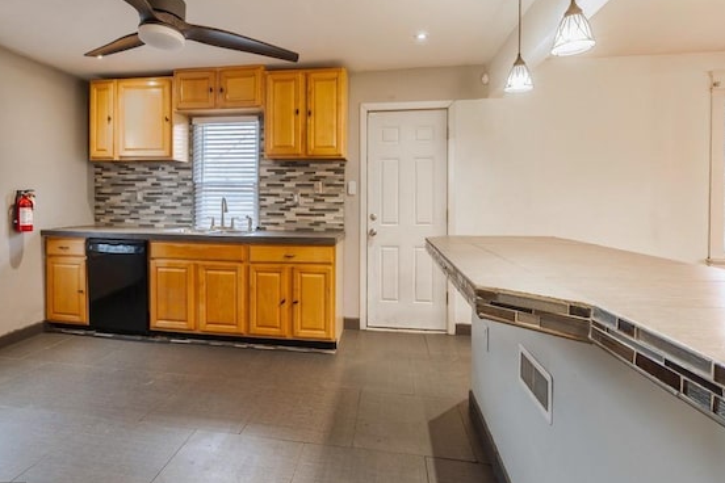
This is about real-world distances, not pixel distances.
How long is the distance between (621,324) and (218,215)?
11.5ft

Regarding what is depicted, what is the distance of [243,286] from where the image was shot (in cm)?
296

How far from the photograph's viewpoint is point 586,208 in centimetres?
311

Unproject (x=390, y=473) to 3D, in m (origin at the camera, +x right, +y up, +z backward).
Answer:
(0.12, -1.03, -1.63)

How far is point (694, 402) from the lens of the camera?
46 cm

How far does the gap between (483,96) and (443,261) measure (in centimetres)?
245

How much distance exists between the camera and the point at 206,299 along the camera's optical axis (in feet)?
9.85

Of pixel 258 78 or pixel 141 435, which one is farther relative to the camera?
pixel 258 78

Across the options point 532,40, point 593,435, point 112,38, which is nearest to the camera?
point 593,435

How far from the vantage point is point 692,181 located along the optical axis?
9.66ft

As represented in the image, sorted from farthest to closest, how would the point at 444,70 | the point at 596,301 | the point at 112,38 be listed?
1. the point at 444,70
2. the point at 112,38
3. the point at 596,301

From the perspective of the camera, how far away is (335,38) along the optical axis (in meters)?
2.67

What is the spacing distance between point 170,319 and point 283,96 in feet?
7.04

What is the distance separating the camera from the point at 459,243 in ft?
5.77

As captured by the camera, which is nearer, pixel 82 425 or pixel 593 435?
pixel 593 435

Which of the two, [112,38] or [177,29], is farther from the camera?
[112,38]

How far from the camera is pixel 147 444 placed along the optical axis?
1.76 meters

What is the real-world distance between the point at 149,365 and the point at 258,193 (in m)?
1.70

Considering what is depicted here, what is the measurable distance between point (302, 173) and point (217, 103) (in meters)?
0.97

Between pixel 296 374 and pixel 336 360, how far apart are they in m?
0.37

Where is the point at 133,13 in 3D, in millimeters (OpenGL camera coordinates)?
(-1529, 1520, -2329)

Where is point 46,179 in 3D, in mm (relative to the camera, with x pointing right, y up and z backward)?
(-2860, 566, -3188)

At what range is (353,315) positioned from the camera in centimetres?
346
